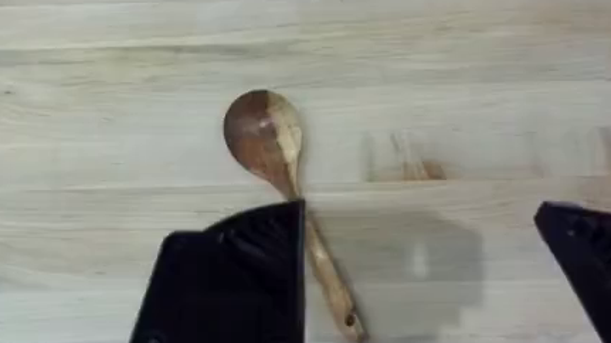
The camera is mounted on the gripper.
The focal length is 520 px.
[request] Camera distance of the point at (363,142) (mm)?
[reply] ~481 mm
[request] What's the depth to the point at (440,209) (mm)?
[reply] ~470 mm
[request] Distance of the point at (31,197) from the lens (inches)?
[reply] ~18.9 in
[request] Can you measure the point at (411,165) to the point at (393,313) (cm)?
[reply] ~13.5 cm
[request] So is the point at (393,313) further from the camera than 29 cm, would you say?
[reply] yep
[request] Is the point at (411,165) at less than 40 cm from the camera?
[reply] nope
